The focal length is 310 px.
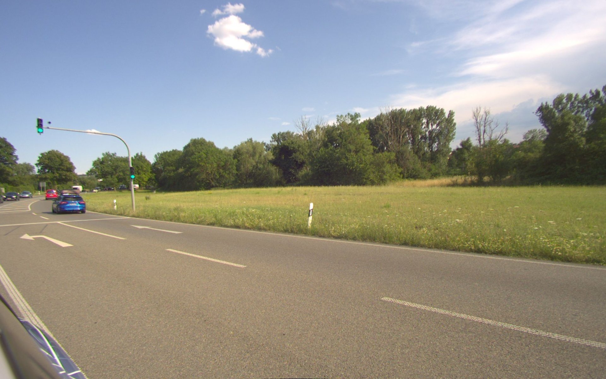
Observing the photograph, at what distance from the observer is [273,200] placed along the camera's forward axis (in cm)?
2106

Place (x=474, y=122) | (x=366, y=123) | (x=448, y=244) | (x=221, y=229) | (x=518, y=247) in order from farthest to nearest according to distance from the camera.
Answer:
(x=474, y=122) > (x=366, y=123) > (x=221, y=229) > (x=448, y=244) > (x=518, y=247)

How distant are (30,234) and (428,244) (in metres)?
14.1

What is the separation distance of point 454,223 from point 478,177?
111 feet

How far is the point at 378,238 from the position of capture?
350 inches

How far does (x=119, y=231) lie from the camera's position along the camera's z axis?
12.3 metres

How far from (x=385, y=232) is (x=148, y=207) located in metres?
19.9

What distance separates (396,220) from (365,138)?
157 feet

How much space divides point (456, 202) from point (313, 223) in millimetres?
8338

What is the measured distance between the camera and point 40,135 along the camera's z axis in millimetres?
19263

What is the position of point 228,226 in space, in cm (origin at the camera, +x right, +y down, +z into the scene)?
(-288, 153, 1305)

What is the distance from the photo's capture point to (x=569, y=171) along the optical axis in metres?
33.5

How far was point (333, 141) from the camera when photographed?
63.6 metres

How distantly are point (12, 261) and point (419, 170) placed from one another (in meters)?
71.3

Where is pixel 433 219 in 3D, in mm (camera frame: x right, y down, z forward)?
(4497, 1026, 10499)

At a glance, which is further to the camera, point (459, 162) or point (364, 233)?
point (459, 162)

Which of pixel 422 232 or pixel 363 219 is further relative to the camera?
pixel 363 219

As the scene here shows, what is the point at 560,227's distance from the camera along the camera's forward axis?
27.6ft

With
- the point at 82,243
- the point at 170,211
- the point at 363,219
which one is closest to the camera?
the point at 82,243

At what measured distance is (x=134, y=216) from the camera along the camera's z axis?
2016 centimetres

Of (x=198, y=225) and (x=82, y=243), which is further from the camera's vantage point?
(x=198, y=225)

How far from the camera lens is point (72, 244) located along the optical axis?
9.24 metres

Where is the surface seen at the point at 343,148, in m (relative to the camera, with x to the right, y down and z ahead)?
(8.39, -7.25, 58.83)
